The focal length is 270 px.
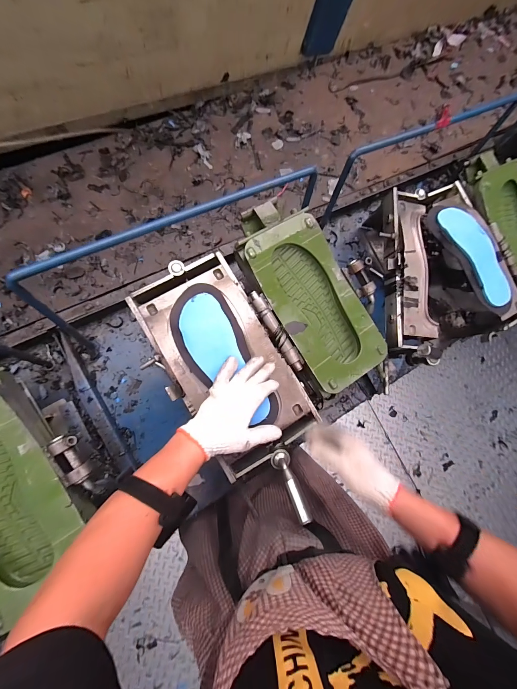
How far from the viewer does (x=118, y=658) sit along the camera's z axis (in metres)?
1.06

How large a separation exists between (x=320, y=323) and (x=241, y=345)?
19.3 cm

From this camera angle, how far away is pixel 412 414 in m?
1.54

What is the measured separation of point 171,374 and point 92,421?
9.39 inches

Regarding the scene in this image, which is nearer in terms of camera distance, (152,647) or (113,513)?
(113,513)

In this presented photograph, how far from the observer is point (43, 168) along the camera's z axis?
75.6cm

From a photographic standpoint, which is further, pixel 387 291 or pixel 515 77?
pixel 515 77

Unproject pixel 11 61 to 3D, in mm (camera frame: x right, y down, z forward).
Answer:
(-523, -598, 573)

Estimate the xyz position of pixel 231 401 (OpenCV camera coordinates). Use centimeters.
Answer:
(-4.3, 9.1, 43.1)

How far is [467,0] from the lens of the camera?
990 mm

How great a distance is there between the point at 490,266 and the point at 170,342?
727 mm

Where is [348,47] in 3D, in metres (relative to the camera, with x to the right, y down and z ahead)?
(0.306, -1.010, 0.924)

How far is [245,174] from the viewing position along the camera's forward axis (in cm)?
82.0

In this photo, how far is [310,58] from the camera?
89.5cm

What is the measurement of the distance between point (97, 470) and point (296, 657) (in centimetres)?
50.4

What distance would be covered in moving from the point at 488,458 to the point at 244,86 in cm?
224.3

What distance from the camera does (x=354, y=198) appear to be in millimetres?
782

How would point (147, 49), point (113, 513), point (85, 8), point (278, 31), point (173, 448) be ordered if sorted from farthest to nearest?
point (278, 31), point (147, 49), point (85, 8), point (173, 448), point (113, 513)

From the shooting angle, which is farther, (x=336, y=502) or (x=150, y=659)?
(x=150, y=659)

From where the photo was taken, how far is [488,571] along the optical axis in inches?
12.22

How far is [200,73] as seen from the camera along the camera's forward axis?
0.77m

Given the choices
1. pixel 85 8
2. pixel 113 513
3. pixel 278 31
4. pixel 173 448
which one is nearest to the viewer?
pixel 113 513

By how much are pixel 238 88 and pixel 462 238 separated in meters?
0.82
